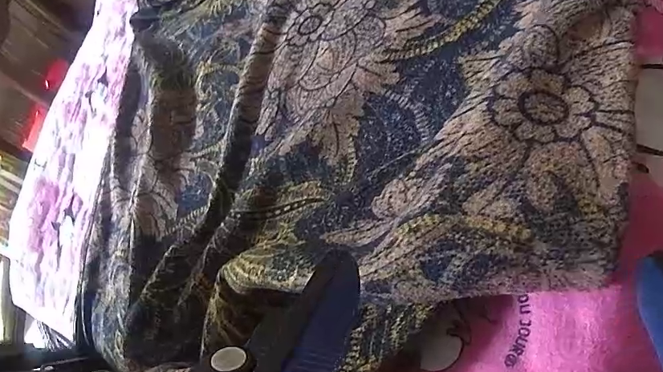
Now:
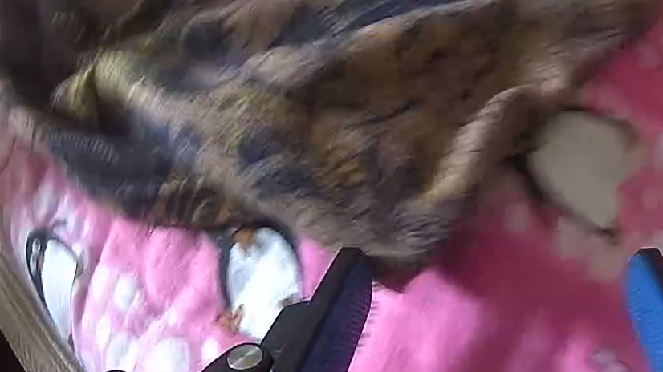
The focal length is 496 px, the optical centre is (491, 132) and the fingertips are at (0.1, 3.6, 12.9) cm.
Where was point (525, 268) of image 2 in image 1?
[639, 212]
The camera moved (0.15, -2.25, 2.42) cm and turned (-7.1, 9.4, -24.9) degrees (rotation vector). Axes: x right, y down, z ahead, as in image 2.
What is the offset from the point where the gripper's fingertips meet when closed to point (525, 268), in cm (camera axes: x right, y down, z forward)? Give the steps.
Match in image 1: (639, 212)
Lens distortion: small
Without the rotation = (639, 212) rotated by (7.1, -9.4, 24.9) degrees = (522, 185)
Parallax in y = 185 - 268 = -83 px
Pixels from centre = 185 - 132 = 53 px
Depth = (focal length * move down - pixels from centre * move ahead) / parallax = (496 * (-2.25) - 53 * 2.42) / (-83) = (-1116 - 128.26) / (-83) = -1244.26 / (-83) = 15.0 cm
Right of the camera ~ 1.1 cm
Down from the camera ~ 4.3 cm
Offset = (right, down, depth) - fingertips = (1.1, 4.3, 15.0) - (0.1, 3.6, 12.9) = (1.0, 0.7, 2.1) cm
Is that point where the fingertips would close? no
